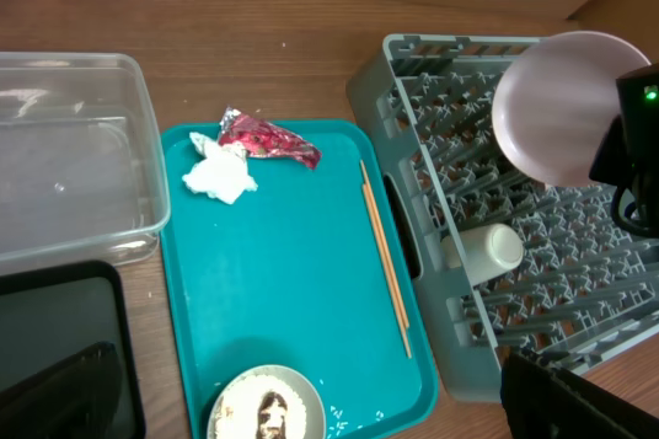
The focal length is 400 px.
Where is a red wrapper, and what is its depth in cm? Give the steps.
Location: (269, 142)
Opposite edges: (220, 124), (317, 162)
Span in the image = √((317 − 220)² + (162 − 124)²) = 104 px
Physical span ≈ 13.5 cm
Depth = focal length × physical span / span in the image = 400 × 13.5 / 104 = 51.9 cm
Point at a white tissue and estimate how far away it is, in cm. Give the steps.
Location: (218, 177)
Opposite edges: (214, 198), (227, 144)
Span in the image = √((227 − 214)² + (198 − 144)²) = 56 px
Physical span ≈ 6.7 cm
Depth = focal length × physical span / span in the image = 400 × 6.7 / 56 = 47.9 cm
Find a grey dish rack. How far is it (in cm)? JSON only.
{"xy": [598, 290], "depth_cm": 65.7}
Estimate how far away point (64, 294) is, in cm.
40.2
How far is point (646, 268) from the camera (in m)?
0.706
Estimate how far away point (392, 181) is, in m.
0.558
